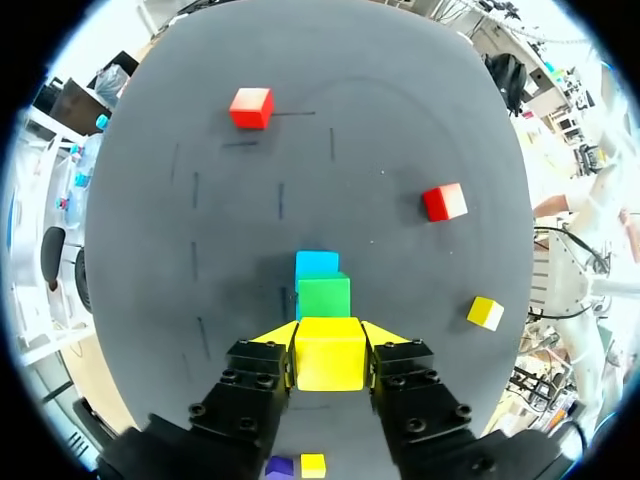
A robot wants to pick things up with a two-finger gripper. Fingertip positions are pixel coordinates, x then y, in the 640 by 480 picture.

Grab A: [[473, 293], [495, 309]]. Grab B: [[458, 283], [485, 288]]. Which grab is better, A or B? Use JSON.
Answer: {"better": "A", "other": "slips"}

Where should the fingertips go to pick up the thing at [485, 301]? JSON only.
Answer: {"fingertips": [[466, 332], [493, 292]]}

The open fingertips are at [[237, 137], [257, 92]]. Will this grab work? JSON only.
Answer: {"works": true}

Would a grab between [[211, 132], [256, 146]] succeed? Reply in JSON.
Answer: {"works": false, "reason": "misses"}

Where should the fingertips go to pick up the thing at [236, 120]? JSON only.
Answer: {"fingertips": [[220, 122], [282, 126]]}

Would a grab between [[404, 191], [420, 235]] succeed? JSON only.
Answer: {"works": false, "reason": "misses"}

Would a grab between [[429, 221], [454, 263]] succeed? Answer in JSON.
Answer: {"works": false, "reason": "finger_hits_object"}

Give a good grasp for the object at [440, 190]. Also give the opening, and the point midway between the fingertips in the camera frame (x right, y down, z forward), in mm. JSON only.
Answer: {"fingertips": [[431, 184], [444, 225]], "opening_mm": 43, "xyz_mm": [108, -40, 187]}

